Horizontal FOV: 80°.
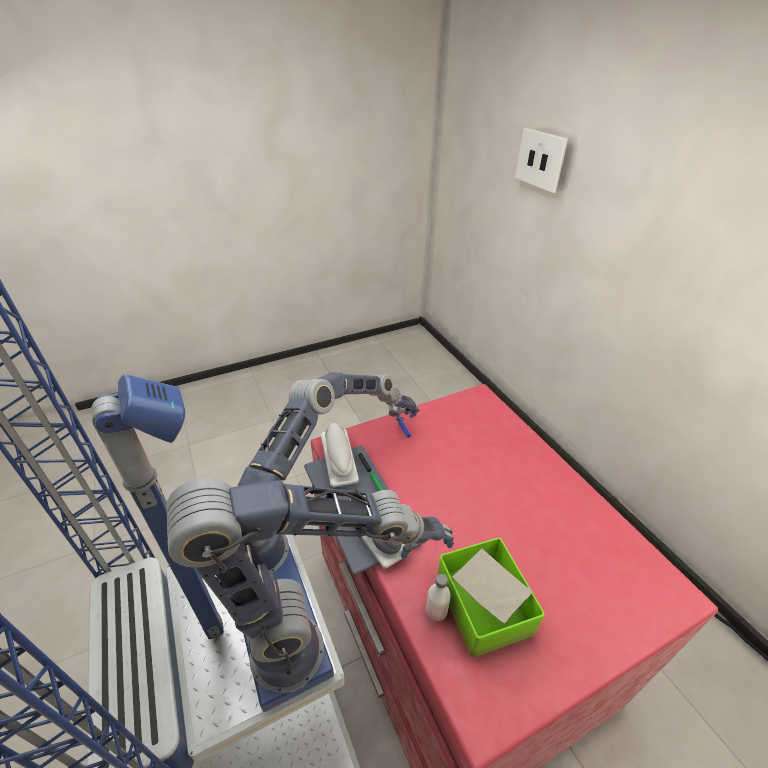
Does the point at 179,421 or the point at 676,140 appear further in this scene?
the point at 676,140

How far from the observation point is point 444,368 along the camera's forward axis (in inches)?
131.08

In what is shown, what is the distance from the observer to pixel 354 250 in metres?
3.251

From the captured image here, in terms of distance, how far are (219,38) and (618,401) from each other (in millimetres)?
2664

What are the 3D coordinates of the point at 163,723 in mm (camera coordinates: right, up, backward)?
(-428, -660, -891)

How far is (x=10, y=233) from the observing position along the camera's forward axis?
7.683ft

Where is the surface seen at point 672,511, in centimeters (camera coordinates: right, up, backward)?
(135.3, -59.8, -215.0)

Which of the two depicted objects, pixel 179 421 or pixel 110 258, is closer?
pixel 179 421

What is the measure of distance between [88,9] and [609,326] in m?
2.748

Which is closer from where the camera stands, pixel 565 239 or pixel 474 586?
pixel 474 586

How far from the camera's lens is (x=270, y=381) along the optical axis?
10.490 feet

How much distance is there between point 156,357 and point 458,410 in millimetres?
2220

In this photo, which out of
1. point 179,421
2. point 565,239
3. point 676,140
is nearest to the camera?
point 179,421

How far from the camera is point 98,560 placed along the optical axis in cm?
110.2

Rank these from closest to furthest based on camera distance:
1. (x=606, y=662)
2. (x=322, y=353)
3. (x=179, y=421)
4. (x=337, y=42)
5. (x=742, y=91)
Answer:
(x=179, y=421)
(x=606, y=662)
(x=742, y=91)
(x=337, y=42)
(x=322, y=353)

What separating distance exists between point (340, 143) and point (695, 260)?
2.050 meters

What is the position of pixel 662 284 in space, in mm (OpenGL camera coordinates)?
(1151, 411, -1895)

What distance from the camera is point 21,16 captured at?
1940mm

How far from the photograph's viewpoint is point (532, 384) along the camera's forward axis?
2.831 m

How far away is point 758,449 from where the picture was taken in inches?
67.99

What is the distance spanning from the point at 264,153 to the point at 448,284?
1.513 meters

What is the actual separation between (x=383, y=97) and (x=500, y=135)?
776 mm

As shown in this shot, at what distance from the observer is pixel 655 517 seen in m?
2.250
